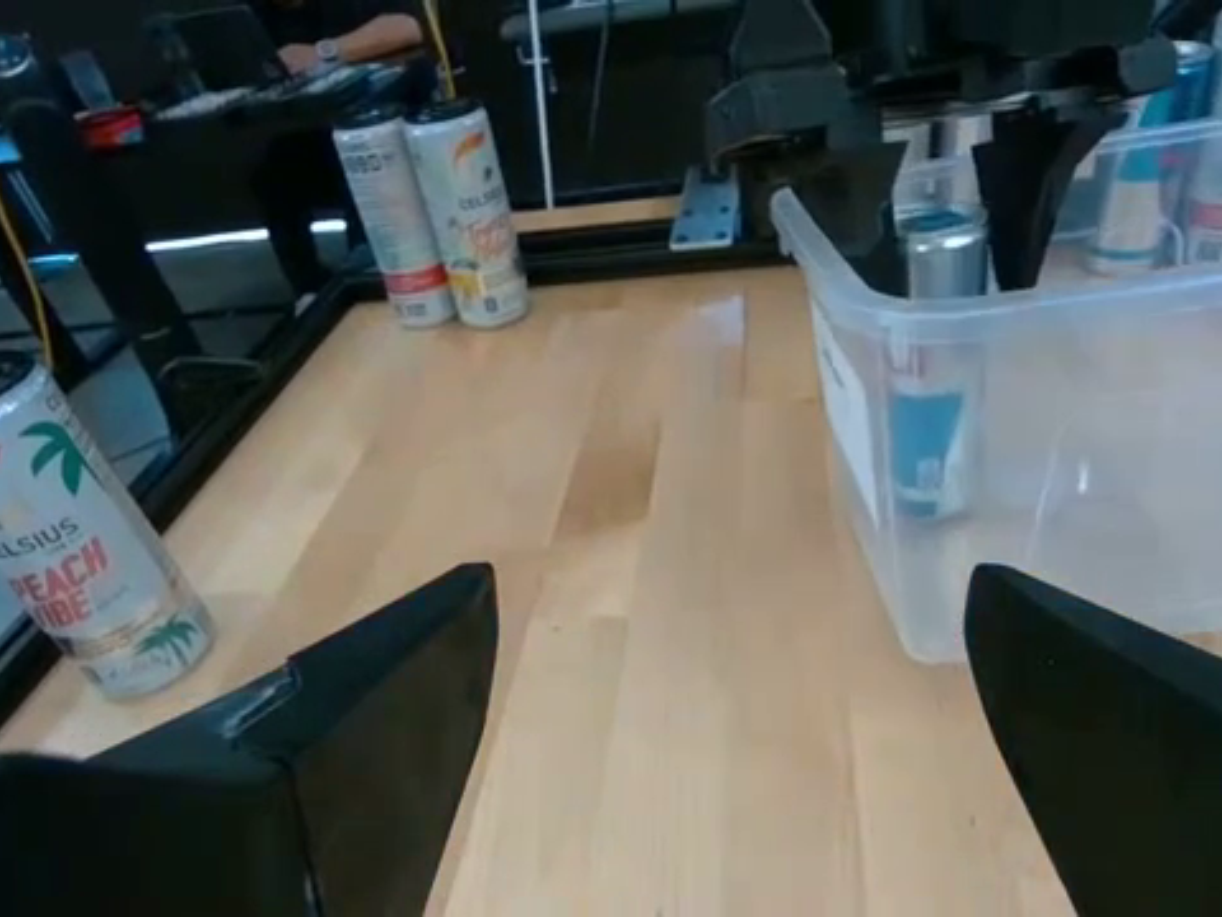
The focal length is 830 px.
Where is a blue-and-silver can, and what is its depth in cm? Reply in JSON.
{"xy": [938, 368], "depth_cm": 23.0}
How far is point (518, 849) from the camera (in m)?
0.296
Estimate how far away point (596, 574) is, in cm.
40.1
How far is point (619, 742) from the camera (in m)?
0.324
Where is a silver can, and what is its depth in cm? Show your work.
Pixel: (370, 141)
Edges: (363, 112), (424, 325)
Size in pixels = √((424 − 363)² + (325 − 112)²) = 222 px
Real size ≈ 15.5 cm
Distance = focal length × real size / size in pixels = 830 × 15.5 / 222 = 58.0 cm
